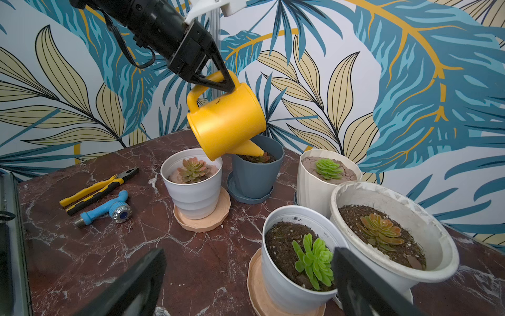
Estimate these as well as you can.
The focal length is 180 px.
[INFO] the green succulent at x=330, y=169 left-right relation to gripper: Right.
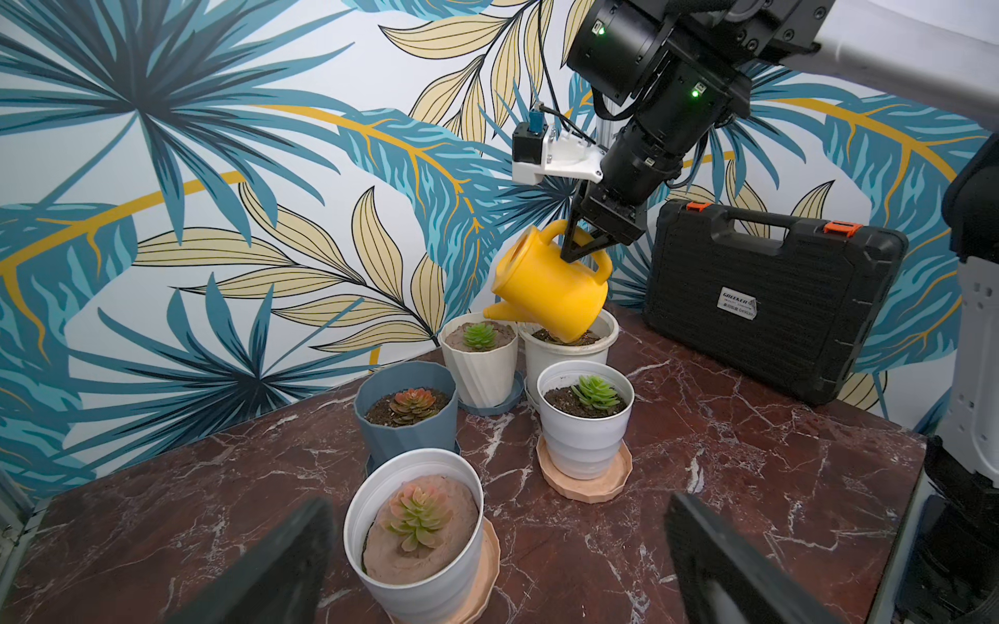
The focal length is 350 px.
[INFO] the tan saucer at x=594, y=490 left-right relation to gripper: Right.
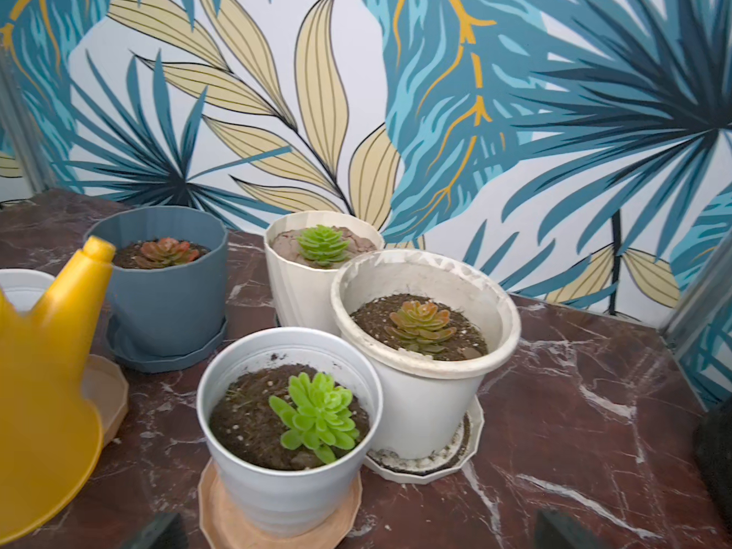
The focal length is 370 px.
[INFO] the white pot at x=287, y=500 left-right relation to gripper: Left.
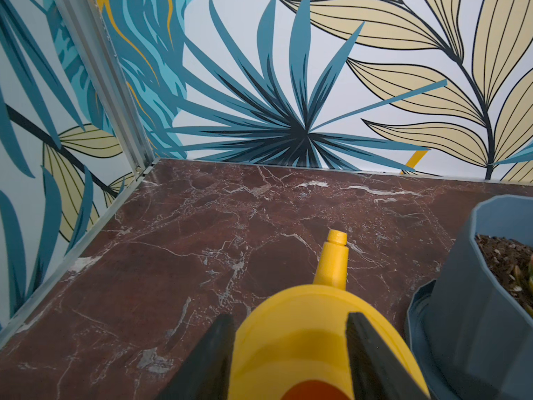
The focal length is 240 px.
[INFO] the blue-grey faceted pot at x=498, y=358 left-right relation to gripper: Right.
